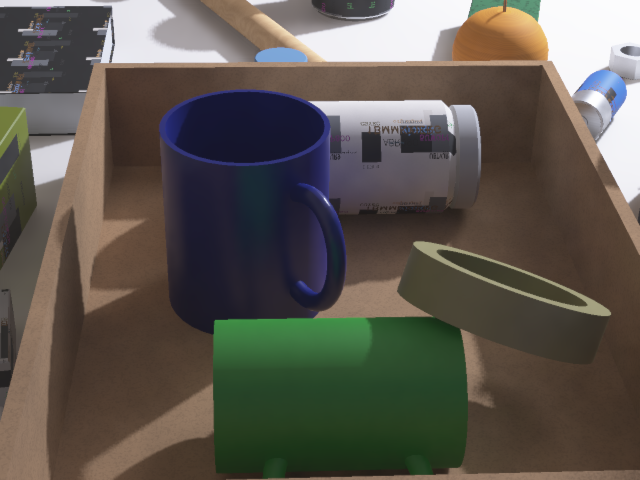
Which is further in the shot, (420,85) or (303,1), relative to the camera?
(303,1)

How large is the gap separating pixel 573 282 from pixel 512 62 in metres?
0.170

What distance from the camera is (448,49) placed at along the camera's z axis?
3.308ft

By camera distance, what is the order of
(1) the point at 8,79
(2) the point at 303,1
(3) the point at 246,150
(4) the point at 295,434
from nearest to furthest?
1. (4) the point at 295,434
2. (3) the point at 246,150
3. (1) the point at 8,79
4. (2) the point at 303,1

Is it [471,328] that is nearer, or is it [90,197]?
[471,328]

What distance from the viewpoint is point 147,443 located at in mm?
584

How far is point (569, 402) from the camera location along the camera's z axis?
61.6 centimetres

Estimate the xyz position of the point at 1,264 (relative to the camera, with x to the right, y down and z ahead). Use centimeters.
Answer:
(-18.7, 1.4, 71.6)

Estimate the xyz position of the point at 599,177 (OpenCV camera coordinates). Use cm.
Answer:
(15.4, -3.4, 66.9)

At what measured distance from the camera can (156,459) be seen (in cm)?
57.5

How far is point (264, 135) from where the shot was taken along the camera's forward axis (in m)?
0.688

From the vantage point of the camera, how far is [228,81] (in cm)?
79.2

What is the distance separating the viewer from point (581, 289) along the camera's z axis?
0.703 meters

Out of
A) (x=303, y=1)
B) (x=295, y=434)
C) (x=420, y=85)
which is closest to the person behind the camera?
(x=295, y=434)

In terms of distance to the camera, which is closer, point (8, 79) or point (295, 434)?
point (295, 434)

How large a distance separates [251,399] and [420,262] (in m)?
0.103

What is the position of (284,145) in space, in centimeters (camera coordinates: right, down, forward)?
(-2.0, -5.3, 68.7)

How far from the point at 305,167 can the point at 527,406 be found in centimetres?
16.5

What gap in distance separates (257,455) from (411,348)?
0.083 meters

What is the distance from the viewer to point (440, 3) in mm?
1098

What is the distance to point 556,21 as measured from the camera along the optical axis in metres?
1.065

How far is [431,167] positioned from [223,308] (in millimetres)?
164

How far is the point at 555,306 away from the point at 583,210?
179 millimetres
